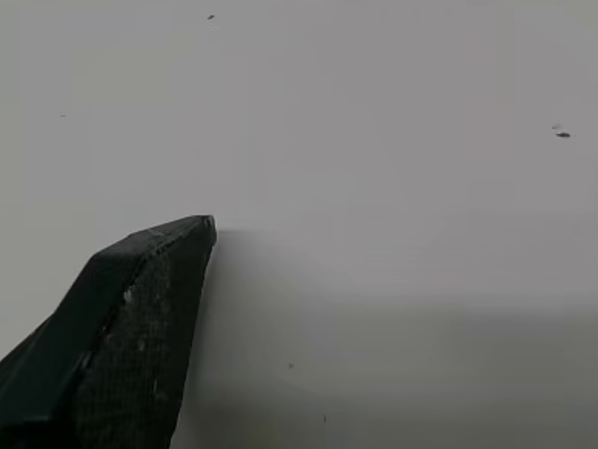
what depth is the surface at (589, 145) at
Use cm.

11.0 centimeters

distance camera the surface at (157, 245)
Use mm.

84 millimeters

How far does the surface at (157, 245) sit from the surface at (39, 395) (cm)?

2.6 centimeters

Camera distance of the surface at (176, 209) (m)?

0.113 meters

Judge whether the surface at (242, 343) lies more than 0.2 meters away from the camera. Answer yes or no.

no

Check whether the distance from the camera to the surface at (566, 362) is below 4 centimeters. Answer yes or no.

no

